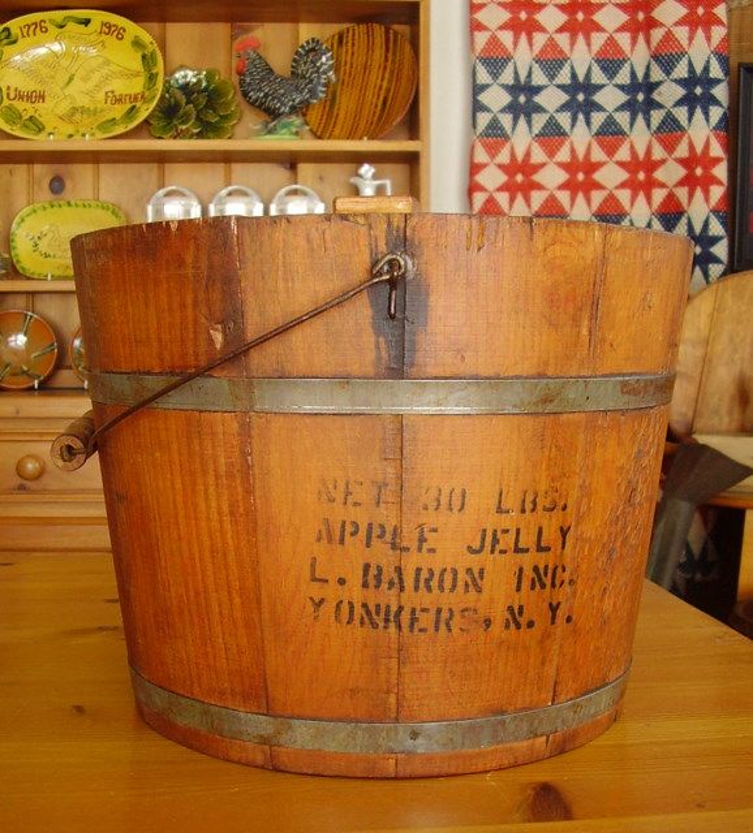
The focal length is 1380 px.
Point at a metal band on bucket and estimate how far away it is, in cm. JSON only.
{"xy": [386, 395], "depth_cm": 73.4}
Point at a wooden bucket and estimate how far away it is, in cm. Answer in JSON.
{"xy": [381, 480], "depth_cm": 74.3}
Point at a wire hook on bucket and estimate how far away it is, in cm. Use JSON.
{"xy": [90, 436], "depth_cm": 81.9}
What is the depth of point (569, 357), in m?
0.758
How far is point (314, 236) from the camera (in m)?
0.732
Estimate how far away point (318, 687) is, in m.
0.768
